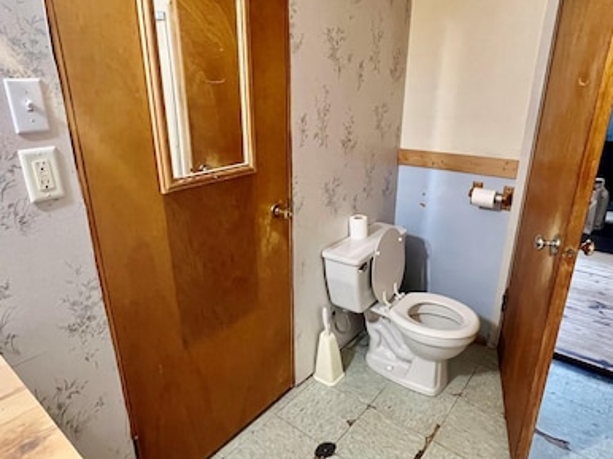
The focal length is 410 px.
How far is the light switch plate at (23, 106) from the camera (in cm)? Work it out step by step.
Edge pixels: (20, 77), (31, 134)
Real size: about 12.0 cm
Apparent size = sqrt((31 - 20)^2 + (134 - 77)^2) = 58 px
Distance = focal length * real size / apparent size = 410 * 12.0 / 58 = 84.8 cm
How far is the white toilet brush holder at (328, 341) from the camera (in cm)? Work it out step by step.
Edge pixels: (328, 307), (318, 382)
Real size: about 35.4 cm
Apparent size = sqrt((328 - 318)^2 + (382 - 307)^2) = 76 px
Distance = focal length * real size / apparent size = 410 * 35.4 / 76 = 191.0 cm
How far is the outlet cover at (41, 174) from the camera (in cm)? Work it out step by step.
Edge pixels: (36, 147), (46, 201)
Real size: about 12.2 cm
Apparent size = sqrt((46 - 36)^2 + (201 - 147)^2) = 55 px
Distance = focal length * real size / apparent size = 410 * 12.2 / 55 = 90.9 cm
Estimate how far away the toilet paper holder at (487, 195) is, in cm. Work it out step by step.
Edge pixels: (468, 192), (512, 199)
Real size: about 21.0 cm
Apparent size = sqrt((512 - 468)^2 + (199 - 192)^2) = 45 px
Distance = focal length * real size / apparent size = 410 * 21.0 / 45 = 191.3 cm
